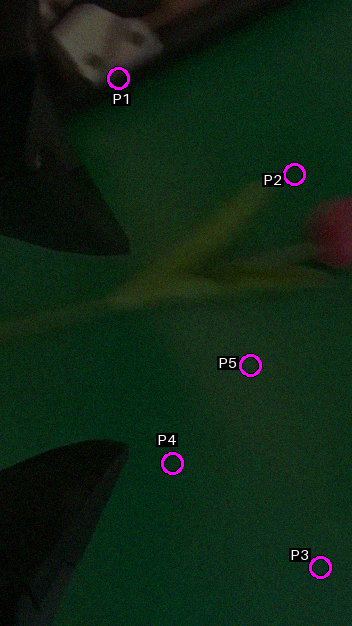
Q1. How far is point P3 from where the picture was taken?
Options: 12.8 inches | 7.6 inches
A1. 7.6 inches

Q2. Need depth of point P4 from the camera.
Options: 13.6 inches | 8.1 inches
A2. 8.1 inches

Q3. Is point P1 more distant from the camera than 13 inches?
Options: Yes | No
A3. No

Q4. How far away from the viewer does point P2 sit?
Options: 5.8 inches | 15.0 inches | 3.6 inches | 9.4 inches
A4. 9.4 inches

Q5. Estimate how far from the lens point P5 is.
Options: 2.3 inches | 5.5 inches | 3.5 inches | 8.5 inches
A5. 8.5 inches

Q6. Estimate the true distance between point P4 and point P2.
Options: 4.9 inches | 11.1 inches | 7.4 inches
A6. 7.4 inches

